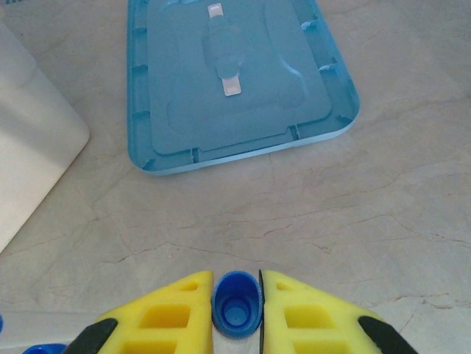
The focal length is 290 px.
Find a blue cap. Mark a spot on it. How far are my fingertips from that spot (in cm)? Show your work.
Where the fingertips would meet: pixel (236, 287), depth ≈ 9.3 cm
Blue cap: pixel (236, 302), depth ≈ 9.1 cm
Forward = object depth − fingertip depth = 9.1 − 9.3 = -0.2 cm
Right of the fingertips ≈ 0.0 cm
Down from the fingertips ≈ 0.4 cm
Distance = √(forward² + right² + down²) = √((-0.2)² + 0.0² + 0.4²) = 0.4 cm
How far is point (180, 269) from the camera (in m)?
0.26
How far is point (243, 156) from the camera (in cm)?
28.7
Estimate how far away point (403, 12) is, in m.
0.35
